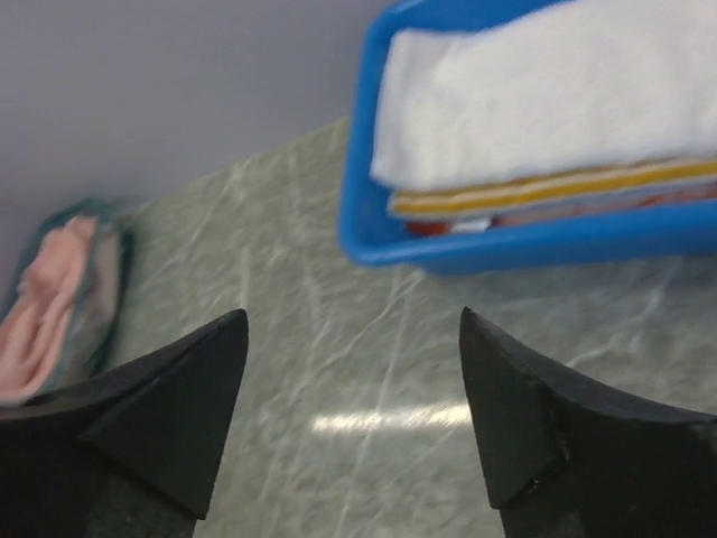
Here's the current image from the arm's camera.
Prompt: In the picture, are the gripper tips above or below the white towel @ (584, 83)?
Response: The gripper tips appear below the white towel @ (584, 83) in the picture.

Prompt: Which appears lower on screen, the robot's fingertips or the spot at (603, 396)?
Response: The spot at (603, 396) is lower in the picture.

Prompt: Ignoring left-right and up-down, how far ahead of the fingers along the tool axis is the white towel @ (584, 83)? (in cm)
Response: Around 28.2cm to go.

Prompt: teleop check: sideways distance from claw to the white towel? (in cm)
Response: For the white towel: 19.0cm to the right.

